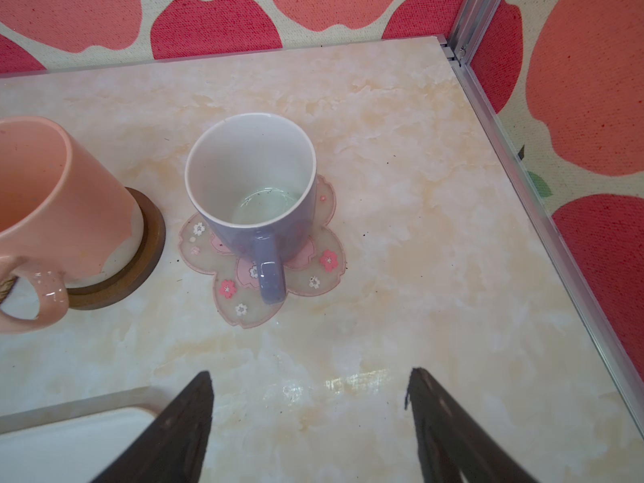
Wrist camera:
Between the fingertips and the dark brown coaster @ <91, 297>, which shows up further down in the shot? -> the fingertips
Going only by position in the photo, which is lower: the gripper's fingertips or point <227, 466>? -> point <227, 466>
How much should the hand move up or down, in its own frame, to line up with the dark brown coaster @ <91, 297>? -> 55 mm down
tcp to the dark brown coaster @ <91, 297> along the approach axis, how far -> approx. 113 mm
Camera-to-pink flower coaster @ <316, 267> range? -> approx. 243 mm
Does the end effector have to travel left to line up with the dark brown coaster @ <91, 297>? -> yep
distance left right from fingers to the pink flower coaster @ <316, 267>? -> 6 mm right
